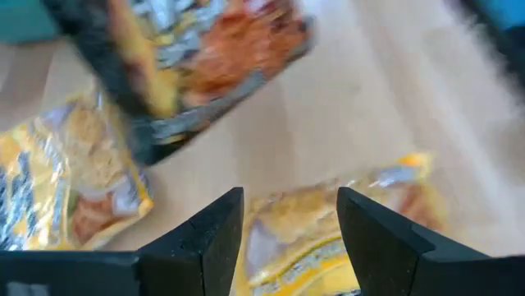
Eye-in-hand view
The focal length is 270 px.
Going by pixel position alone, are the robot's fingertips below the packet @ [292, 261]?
No.
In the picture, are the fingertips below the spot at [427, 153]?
Yes.
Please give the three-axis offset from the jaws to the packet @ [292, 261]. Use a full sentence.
Relative to the gripper's fingertips, the packet @ [292, 261] is positioned 1 cm right, 7 cm down and 4 cm forward.
